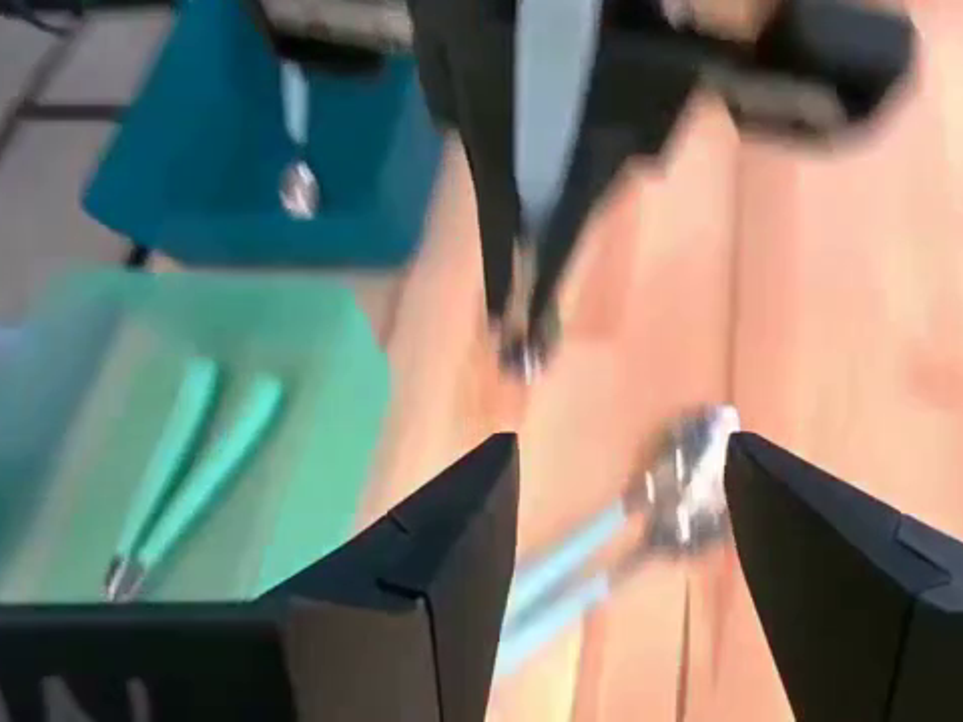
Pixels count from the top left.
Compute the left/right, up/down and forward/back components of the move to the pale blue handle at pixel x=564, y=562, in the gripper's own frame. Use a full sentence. In the gripper's own frame, the offset from the fingertips to the pale blue handle at pixel x=564, y=562 is 17 millimeters left, 137 millimeters down and 152 millimeters forward.
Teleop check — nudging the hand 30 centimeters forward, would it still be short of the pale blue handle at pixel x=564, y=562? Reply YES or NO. NO.
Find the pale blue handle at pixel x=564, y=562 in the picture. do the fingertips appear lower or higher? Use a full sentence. In the picture, the fingertips appear higher than the pale blue handle at pixel x=564, y=562.
